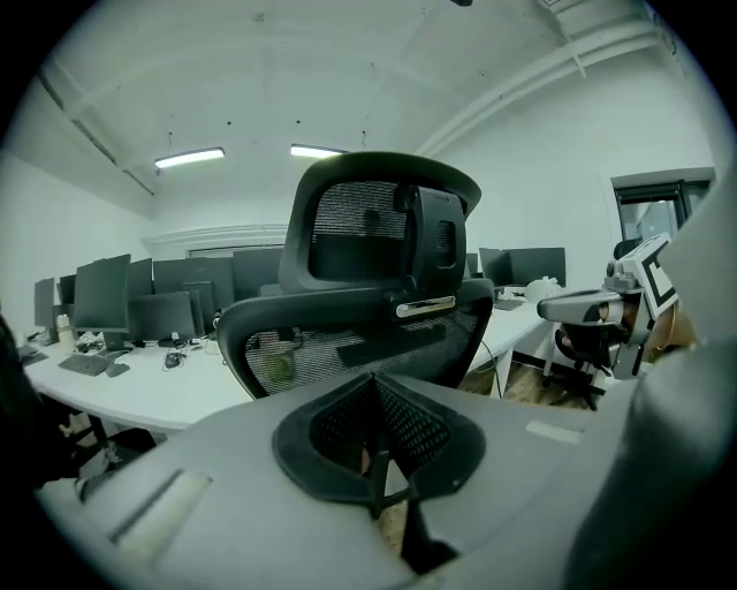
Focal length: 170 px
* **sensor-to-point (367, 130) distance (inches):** 81.8
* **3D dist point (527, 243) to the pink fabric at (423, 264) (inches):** Pink fabric not visible
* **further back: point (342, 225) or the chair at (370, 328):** chair at (370, 328)
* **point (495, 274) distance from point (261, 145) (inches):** 138.8
